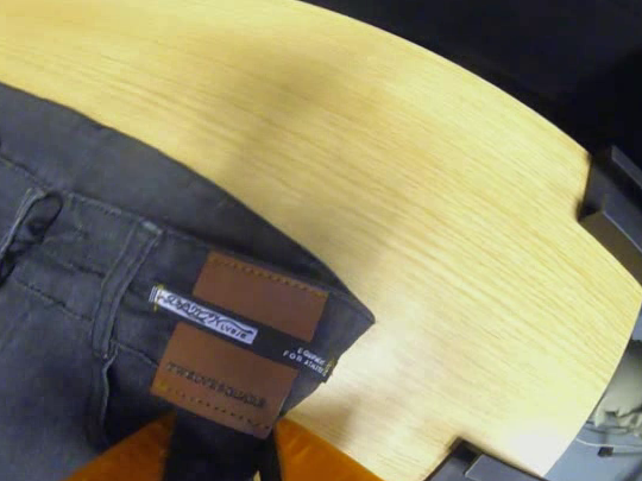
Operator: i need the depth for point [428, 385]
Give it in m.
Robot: 0.152
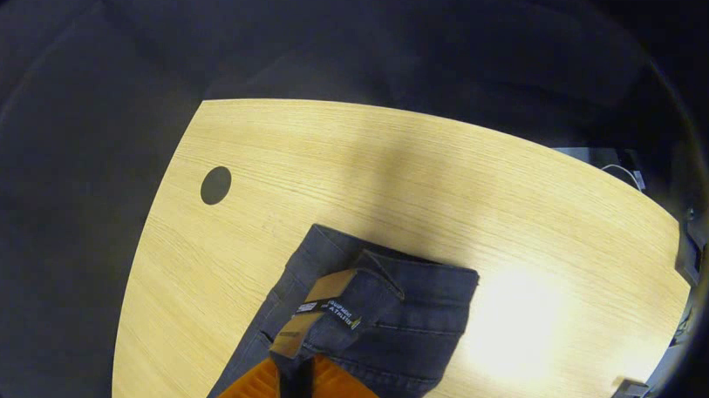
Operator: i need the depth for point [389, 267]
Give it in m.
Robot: 0.218
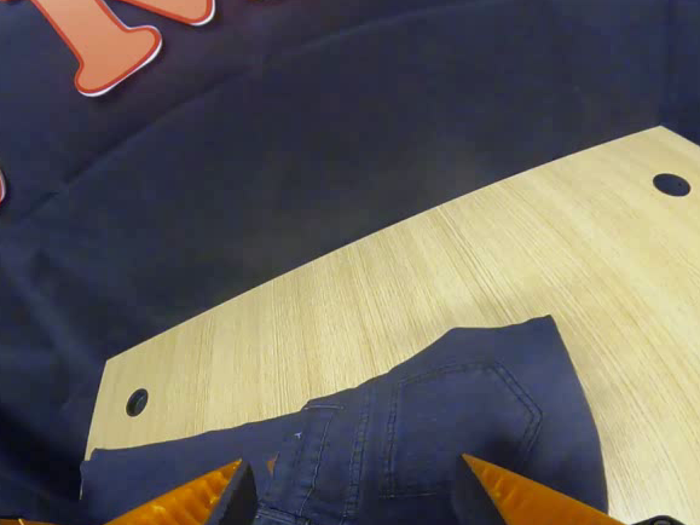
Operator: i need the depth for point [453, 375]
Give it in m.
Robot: 0.342
